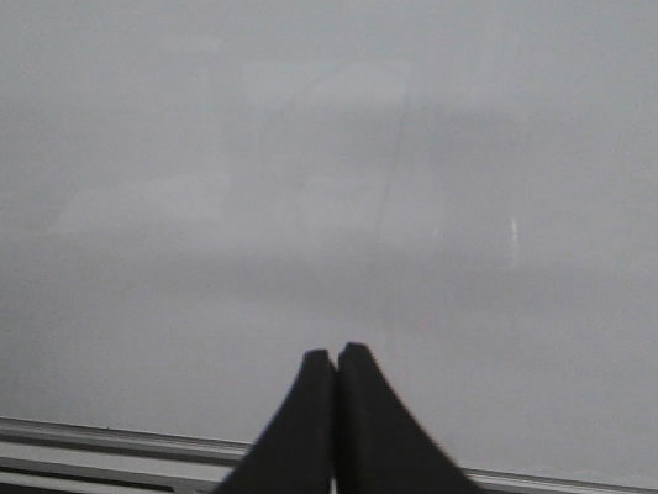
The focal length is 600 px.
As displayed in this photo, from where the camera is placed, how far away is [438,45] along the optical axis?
0.234 metres

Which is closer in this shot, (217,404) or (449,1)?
(449,1)

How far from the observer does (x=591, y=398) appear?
34.4 centimetres

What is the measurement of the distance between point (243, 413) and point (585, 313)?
0.763ft

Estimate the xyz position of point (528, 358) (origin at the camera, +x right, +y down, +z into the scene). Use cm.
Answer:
(10.9, 6.1, 33.2)

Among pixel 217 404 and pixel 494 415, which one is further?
pixel 217 404

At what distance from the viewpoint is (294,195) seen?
0.292m

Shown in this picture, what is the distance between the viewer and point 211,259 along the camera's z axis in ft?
1.072

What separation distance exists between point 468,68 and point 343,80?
5.1 cm

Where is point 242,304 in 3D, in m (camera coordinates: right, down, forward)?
(-0.049, 0.032, 0.345)

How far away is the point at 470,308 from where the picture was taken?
0.316 meters

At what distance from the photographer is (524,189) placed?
0.269m

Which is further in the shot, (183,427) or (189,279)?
(183,427)

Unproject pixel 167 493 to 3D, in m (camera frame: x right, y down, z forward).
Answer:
(-0.138, 0.211, 0.533)

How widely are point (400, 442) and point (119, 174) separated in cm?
25.5

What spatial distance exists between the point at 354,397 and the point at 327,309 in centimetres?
24.2

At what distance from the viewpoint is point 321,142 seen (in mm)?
271

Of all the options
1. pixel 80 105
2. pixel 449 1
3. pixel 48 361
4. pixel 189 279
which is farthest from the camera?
pixel 48 361

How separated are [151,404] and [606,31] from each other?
362 millimetres

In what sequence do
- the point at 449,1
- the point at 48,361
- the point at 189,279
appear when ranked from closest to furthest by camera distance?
the point at 449,1 → the point at 189,279 → the point at 48,361

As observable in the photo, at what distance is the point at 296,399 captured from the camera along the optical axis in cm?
9.3

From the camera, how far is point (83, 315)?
376mm

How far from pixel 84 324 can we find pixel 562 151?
0.964 feet
